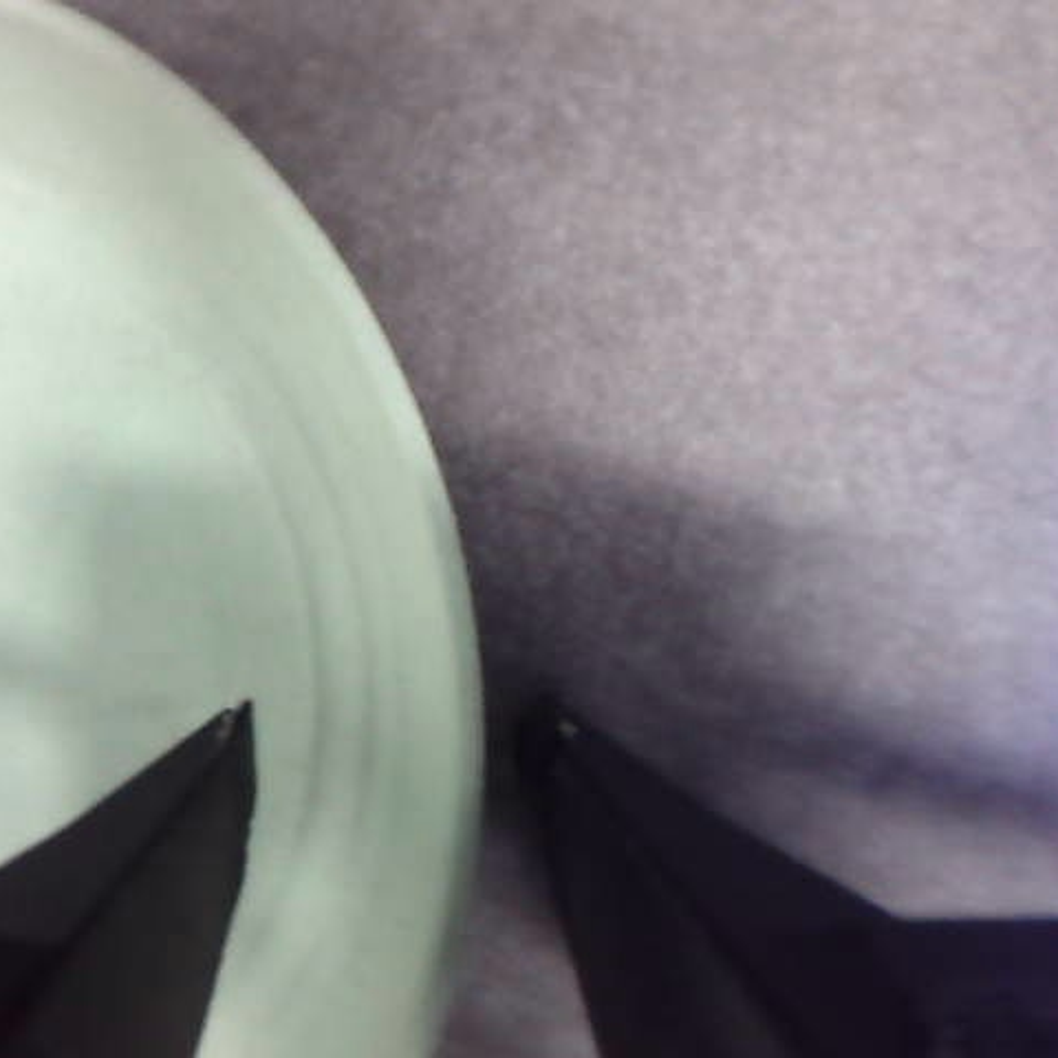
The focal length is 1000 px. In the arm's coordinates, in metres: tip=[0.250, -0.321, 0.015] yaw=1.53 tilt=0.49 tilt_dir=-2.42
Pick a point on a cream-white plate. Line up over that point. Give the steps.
Cream-white plate: pixel (58, 472)
Going straight down, the gripper lands at: (394, 732)
Error right in the picture ≈ -0.052 m
Error up in the picture ≈ 0.035 m
Picture right, in the arm's axes = (cos(yaw), sin(yaw)) = (cos(1.53), sin(1.53)) = (0.041, 0.999)
Picture up, in the arm's axes = (-sin(yaw), cos(yaw)) = (-0.999, 0.041)
Move = error right × picture right + error up × picture up = -0.052 × (0.041, 0.999) + 0.035 × (-0.999, 0.041) = (-0.037, -0.051) m
New position = tip + move = (0.250, -0.321) + (-0.037, -0.051) = (0.213, -0.372) m
Distance to move = √((-0.037)² + (-0.051)²) = 0.063 m
Lined up before moving (within 0.02 m)? 0.063 ≥ 0.02, so no
